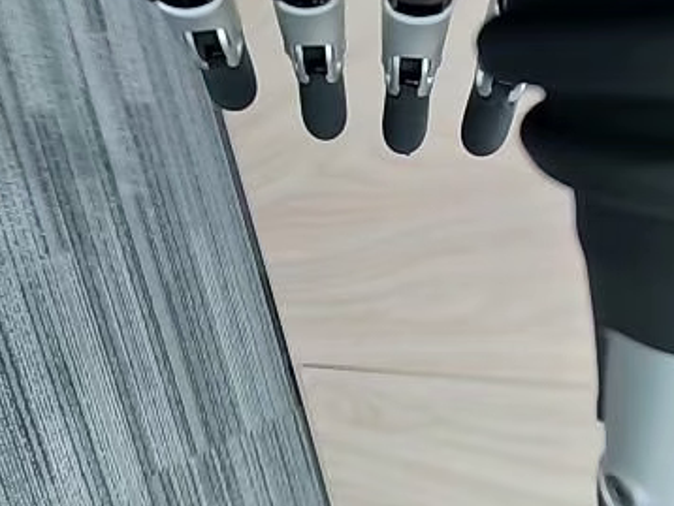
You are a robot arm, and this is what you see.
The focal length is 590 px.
The camera is separated from the surface at [545, 424] by 44.5 cm.
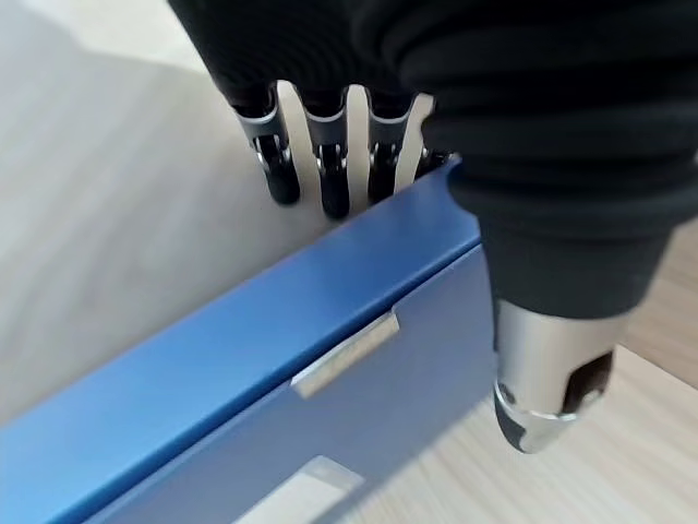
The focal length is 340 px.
The camera is separated from the surface at [385, 333] by 11.0 cm.
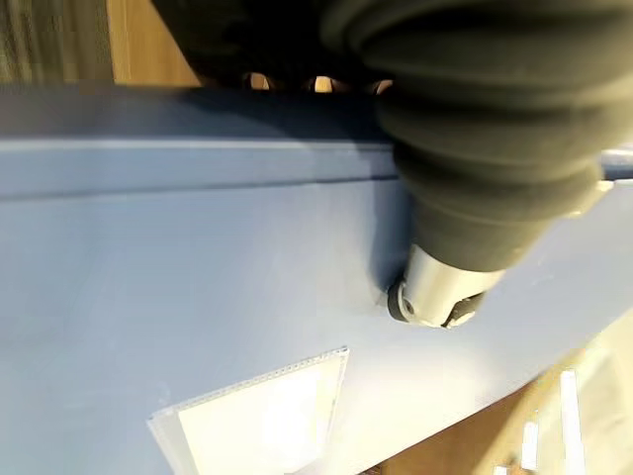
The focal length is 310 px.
The camera is separated from the surface at [62, 307] by 6.6 cm.
